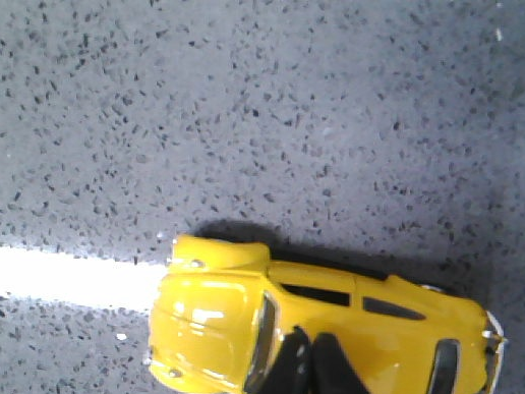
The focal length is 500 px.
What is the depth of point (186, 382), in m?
0.144
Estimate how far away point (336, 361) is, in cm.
9.7
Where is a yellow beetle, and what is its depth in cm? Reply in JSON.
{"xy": [422, 346], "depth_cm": 13.6}
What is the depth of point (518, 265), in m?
0.165
